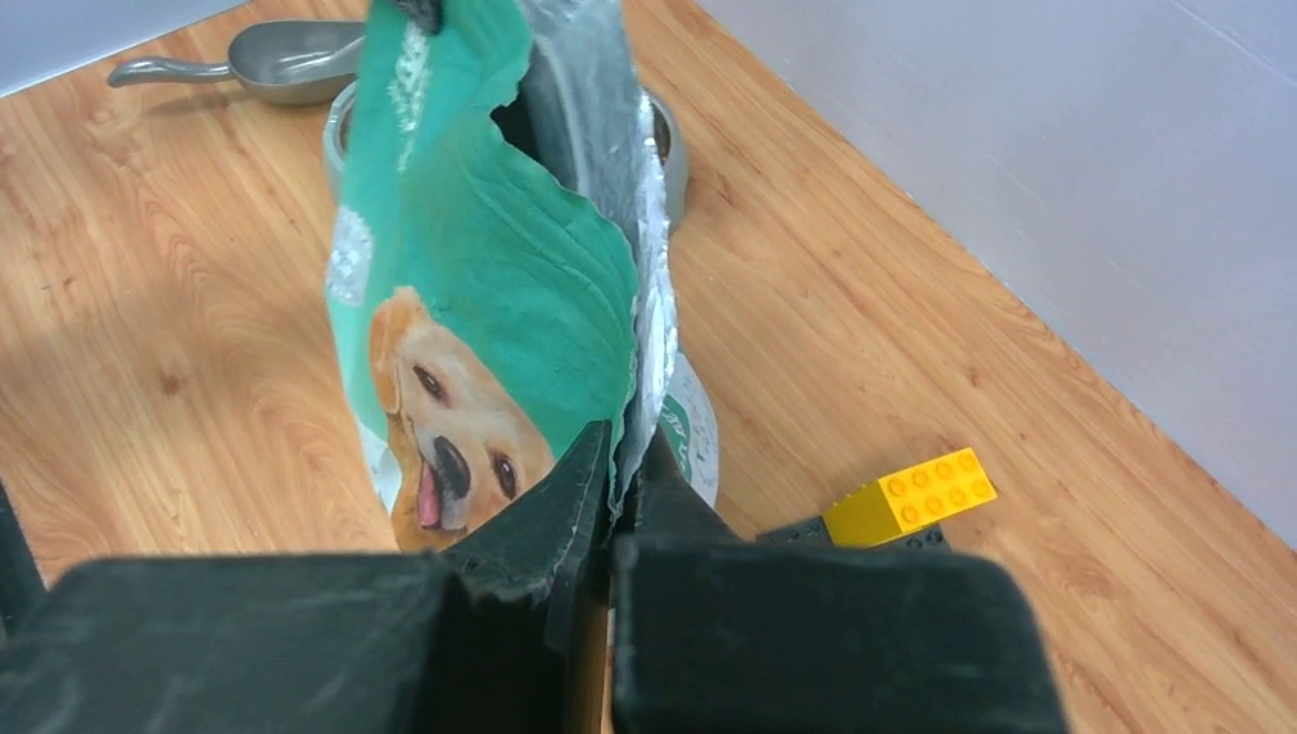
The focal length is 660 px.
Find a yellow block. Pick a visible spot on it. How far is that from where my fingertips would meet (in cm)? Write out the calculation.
Where the fingertips would meet: at (615, 442), depth ≈ 14.9 cm
Yellow block: at (903, 503), depth ≈ 36.7 cm
Ahead = object depth − fingertip depth = 36.7 − 14.9 = 21.8 cm
Right of the fingertips ≈ 15.2 cm
Down from the fingertips ≈ 6.1 cm
Distance = √(ahead² + right² + down²) = √(21.8² + 15.2² + 6.1²) = 27.3 cm
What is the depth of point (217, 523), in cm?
44.3
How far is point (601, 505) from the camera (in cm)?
9.5
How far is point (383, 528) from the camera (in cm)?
44.7
